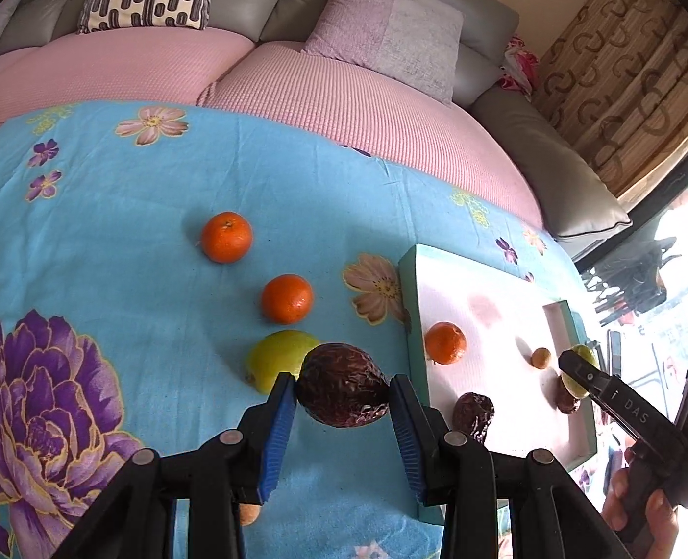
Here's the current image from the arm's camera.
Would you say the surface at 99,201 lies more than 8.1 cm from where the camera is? yes
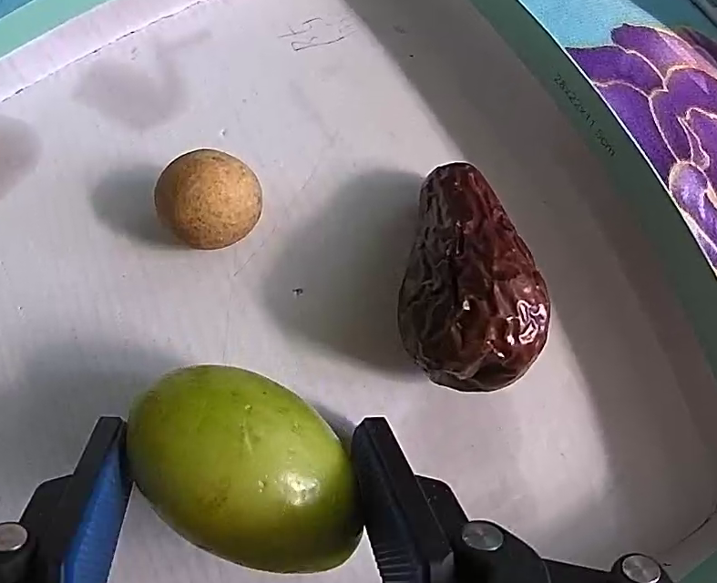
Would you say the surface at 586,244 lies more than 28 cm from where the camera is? no
